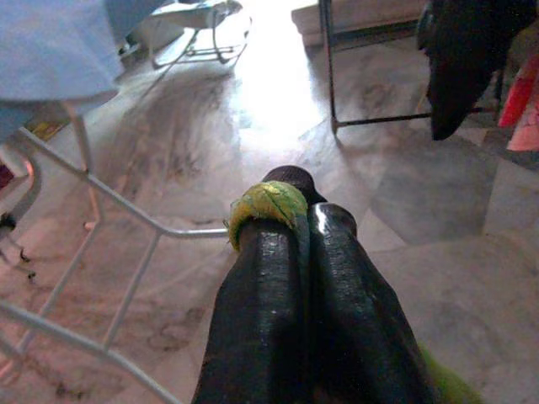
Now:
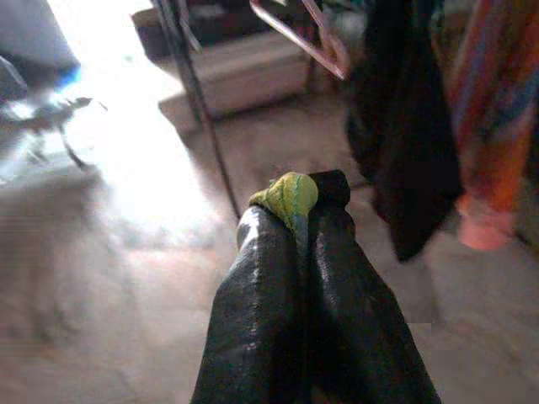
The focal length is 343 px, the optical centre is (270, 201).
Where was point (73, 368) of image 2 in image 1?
[192, 192]
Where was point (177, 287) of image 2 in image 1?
[271, 158]
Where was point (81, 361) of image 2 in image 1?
[197, 189]
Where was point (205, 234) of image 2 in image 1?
[303, 127]
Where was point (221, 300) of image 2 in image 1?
on the gripper
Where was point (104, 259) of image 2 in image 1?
[225, 130]
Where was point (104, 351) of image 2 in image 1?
[213, 187]
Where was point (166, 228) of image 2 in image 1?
[274, 117]
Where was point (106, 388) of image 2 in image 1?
[210, 208]
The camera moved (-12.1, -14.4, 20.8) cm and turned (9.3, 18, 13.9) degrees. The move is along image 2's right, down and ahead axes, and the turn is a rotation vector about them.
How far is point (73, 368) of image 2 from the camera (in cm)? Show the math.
In image 1: (192, 192)
Lens distortion: small
Without the rotation = (192, 192) rotated by (-9.3, -18, -13.9) degrees = (72, 287)
Disparity in y = 287 - 368 = -81 px
Pixels from centre = 287 - 201 = 86 px
Depth = (focal length · move down - pixels from centre · move ahead) / disparity = (343 · (-14.4) - 86 · 20.8) / (-81) = (-4939.2 - 1788.8) / (-81) = -6728 / (-81) = 83.1 cm
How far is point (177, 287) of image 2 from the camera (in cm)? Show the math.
In image 1: (271, 158)
Lens distortion: small
Without the rotation = (271, 158) rotated by (-9.3, -18, -13.9) degrees = (157, 228)
Disparity in y = 228 - 287 = -59 px
Pixels from centre = 228 - 201 = 27 px
Depth = (focal length · move down - pixels from centre · move ahead) / disparity = (343 · (-14.4) - 27 · 20.8) / (-59) = (-4939.2 - 561.6) / (-59) = -5500.8 / (-59) = 93.2 cm
